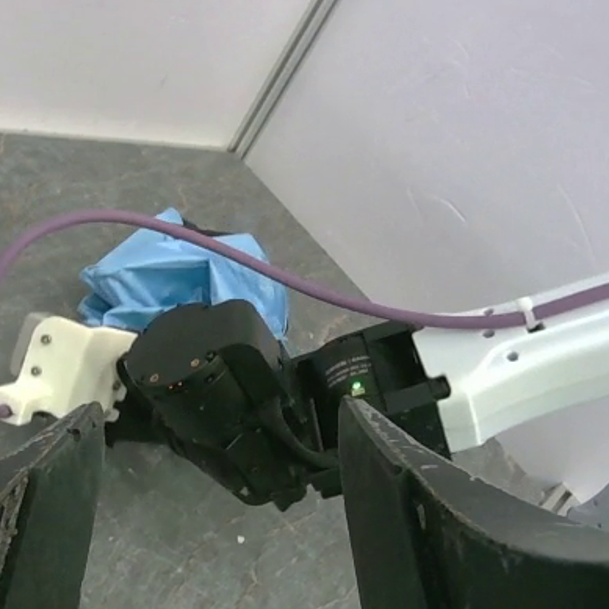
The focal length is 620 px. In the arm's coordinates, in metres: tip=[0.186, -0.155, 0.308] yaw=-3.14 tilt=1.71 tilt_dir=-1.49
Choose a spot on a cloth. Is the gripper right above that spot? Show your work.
Cloth: at (154, 273)
Spot straight below the gripper: below the image
Error right in the image ≈ 0.031 m
Error up in the image ≈ 0.327 m
Image right, in the arm's axes = (cos(yaw), sin(yaw)) = (cos(-3.14), sin(-3.14)) = (-1.000, -0.002)
Image up, in the arm's axes = (-sin(yaw), cos(yaw)) = (0.002, -1.000)
Move = error right × image right + error up × image up = 0.031 × (-1.000, -0.002) + 0.327 × (0.002, -1.000) = (-0.030, -0.327) m
New position = tip + move = (0.186, -0.155) + (-0.030, -0.327) = (0.156, -0.482) m
Length of the move = √((-0.030)² + (-0.327)²) = 0.328 m
Lined up (within 0.02 m)? 0.328 ≥ 0.02, so no
